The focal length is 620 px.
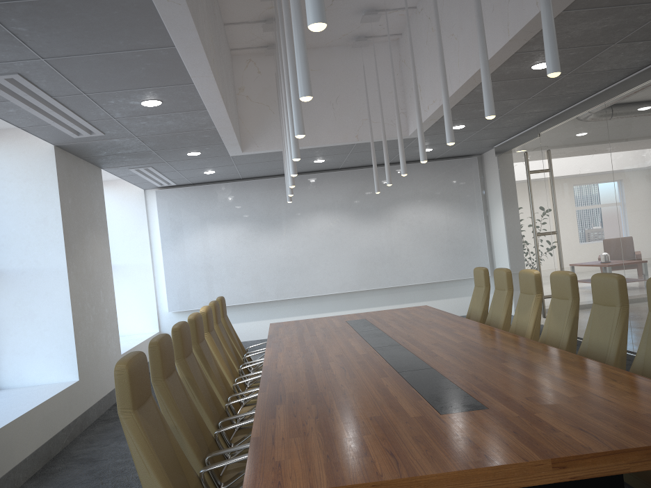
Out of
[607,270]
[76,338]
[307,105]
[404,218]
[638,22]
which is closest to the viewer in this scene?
[638,22]

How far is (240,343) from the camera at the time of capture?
26.8 feet

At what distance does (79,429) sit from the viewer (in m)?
7.27

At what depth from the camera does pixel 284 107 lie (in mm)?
6204

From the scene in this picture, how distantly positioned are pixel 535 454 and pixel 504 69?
4.78 metres

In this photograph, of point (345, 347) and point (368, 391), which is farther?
point (345, 347)

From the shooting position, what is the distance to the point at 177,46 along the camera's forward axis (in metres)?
4.64

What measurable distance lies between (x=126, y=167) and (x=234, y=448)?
22.8ft

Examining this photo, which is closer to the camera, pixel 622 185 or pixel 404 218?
pixel 622 185

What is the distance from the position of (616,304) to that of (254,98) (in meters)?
6.33

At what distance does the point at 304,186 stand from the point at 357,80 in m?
3.34

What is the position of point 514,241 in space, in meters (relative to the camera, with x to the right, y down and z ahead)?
(3.52, -0.04, 11.59)

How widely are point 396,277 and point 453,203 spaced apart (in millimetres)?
1933

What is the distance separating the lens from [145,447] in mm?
2996

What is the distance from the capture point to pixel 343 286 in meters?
12.5

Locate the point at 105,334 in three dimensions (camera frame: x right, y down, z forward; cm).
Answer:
(-315, 130, 875)

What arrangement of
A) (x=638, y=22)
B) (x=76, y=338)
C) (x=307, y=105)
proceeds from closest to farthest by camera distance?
(x=638, y=22) → (x=76, y=338) → (x=307, y=105)

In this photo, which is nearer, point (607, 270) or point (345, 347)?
point (345, 347)

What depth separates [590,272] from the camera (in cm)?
888

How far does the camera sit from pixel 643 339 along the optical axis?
446 centimetres

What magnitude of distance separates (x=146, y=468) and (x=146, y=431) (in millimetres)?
176

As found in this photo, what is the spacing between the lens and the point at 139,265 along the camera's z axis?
40.7 feet

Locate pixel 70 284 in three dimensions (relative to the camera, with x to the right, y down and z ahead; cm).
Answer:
(-314, 50, 754)
